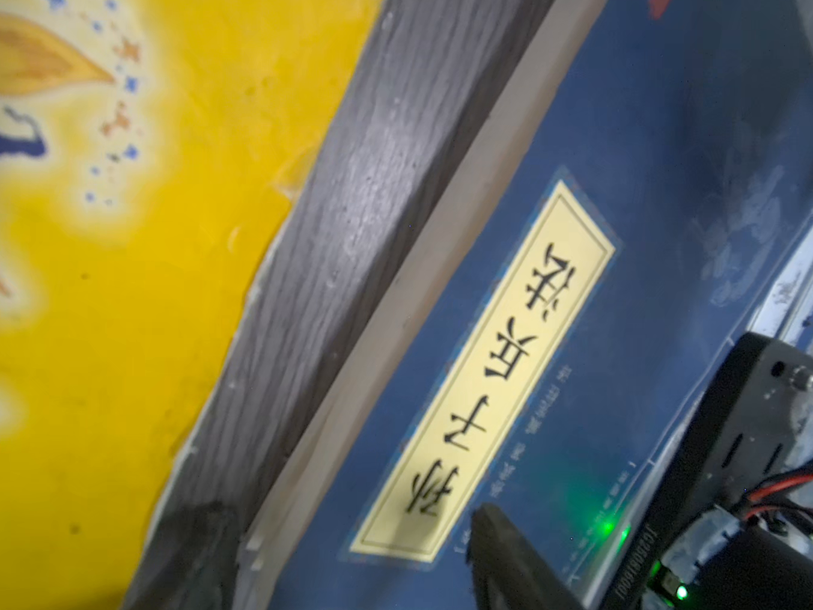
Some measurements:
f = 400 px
If this image were projected onto a see-through screen, is the book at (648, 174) on the left or right for viewers on the projector's side? Answer: right
Which way does the book travel if it's shoved outward, away from the photo's middle, right or left? Answer: right
